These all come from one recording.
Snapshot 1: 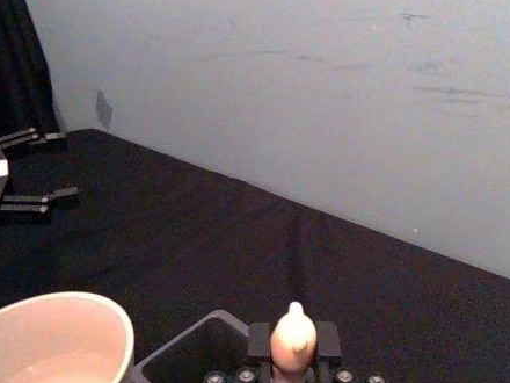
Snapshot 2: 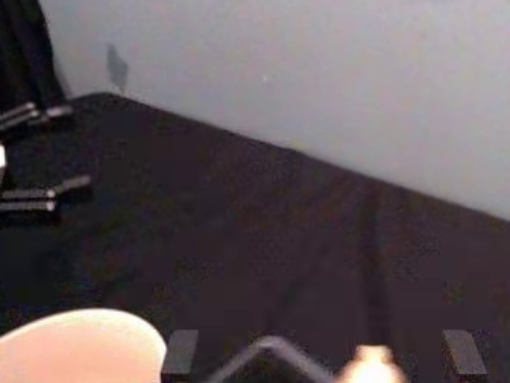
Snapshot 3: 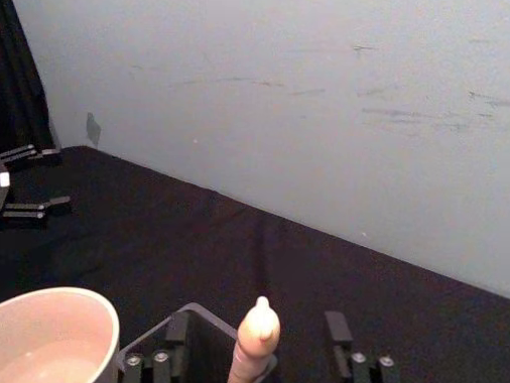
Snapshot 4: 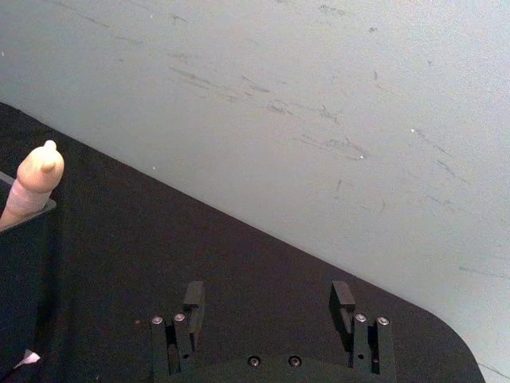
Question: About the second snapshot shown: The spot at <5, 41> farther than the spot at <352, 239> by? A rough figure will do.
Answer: Around 500 mm.

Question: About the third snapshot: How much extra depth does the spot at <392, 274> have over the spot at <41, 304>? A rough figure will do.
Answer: Around 98 mm.

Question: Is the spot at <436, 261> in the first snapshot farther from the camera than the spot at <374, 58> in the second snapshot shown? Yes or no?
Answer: No.

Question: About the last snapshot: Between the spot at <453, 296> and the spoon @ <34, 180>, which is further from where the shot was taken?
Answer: The spot at <453, 296>.

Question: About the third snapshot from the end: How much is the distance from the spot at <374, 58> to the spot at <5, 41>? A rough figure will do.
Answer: Around 709 mm.

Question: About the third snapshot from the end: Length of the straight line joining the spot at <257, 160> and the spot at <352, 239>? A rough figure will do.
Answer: Around 183 mm.

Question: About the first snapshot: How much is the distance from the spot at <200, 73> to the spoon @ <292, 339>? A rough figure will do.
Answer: Around 510 mm.

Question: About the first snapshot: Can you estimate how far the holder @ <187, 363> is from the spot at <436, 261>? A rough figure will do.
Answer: Around 292 mm.

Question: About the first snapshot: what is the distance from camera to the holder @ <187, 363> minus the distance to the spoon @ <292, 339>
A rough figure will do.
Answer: Around 66 mm.

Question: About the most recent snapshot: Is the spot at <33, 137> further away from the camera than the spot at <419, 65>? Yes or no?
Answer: Yes.

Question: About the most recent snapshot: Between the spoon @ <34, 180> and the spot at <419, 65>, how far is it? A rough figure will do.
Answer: Around 362 mm.

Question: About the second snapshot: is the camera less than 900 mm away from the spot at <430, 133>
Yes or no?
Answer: Yes.

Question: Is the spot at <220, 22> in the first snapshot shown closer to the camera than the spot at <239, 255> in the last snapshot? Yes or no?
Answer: No.

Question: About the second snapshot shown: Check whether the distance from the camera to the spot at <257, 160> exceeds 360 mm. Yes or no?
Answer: Yes.

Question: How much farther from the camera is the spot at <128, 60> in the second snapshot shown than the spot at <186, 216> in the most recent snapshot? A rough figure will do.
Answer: 424 mm.

